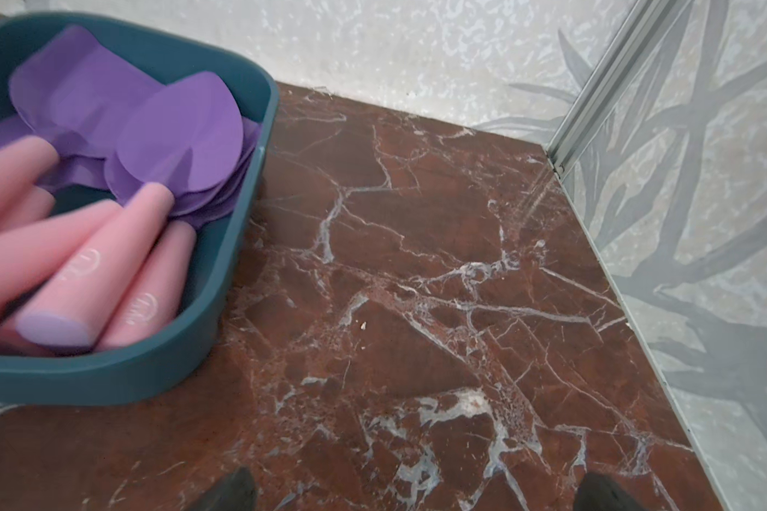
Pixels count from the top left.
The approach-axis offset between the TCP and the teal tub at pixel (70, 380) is 48 mm.
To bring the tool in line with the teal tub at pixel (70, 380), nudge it left.
